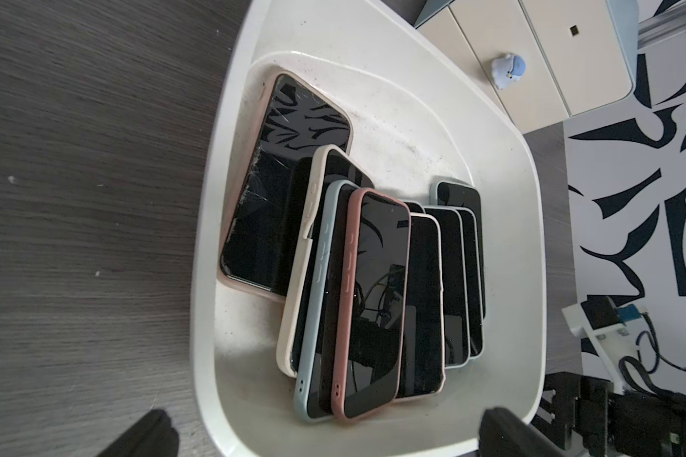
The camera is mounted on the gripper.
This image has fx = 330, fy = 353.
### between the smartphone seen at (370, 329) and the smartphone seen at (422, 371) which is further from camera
the smartphone seen at (422, 371)

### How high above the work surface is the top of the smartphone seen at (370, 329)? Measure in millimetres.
59 mm

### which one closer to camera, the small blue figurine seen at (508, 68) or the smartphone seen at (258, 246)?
the smartphone

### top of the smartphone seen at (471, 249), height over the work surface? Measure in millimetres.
35 mm

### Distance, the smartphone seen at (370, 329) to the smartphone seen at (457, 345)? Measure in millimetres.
134 mm

